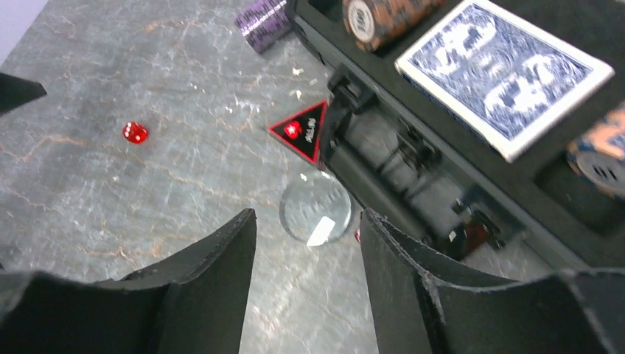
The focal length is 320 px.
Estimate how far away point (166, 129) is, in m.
0.34
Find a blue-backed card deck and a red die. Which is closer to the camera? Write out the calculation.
Blue-backed card deck: at (508, 77), depth ≈ 17.6 cm
Red die: at (135, 132), depth ≈ 33.5 cm
Comparison: 17.6 < 33.5
Answer: blue-backed card deck
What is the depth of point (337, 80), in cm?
22.9
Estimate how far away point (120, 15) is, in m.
0.43
